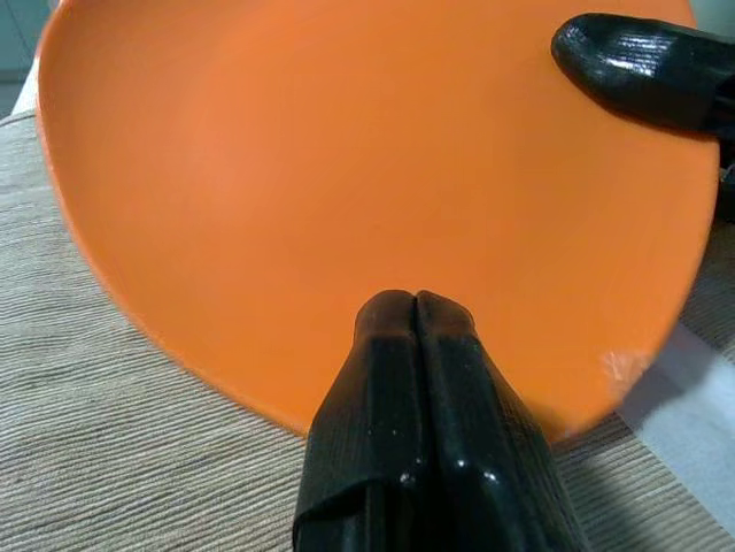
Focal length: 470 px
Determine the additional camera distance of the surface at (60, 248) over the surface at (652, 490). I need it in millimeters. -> 48mm
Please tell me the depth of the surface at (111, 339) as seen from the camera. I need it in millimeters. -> 130mm
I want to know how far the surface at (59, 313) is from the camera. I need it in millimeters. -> 136mm
